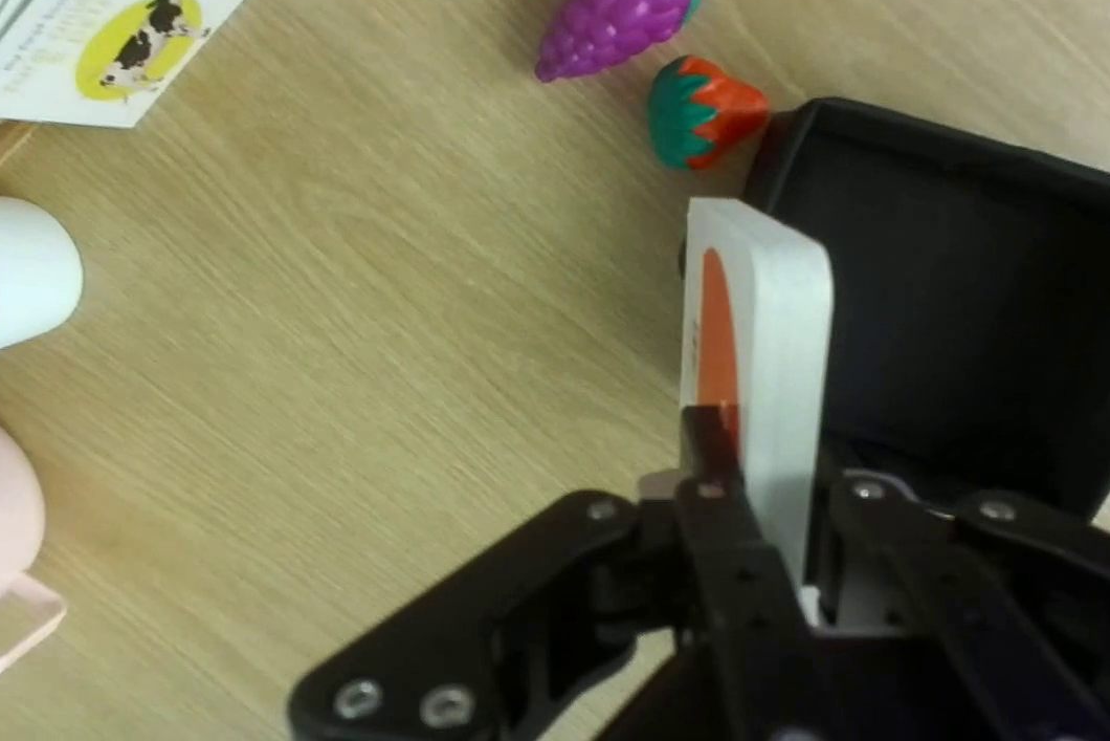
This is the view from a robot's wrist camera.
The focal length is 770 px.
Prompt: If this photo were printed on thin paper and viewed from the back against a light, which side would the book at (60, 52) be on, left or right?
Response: right

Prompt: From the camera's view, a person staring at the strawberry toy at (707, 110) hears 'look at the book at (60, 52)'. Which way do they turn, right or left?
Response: left

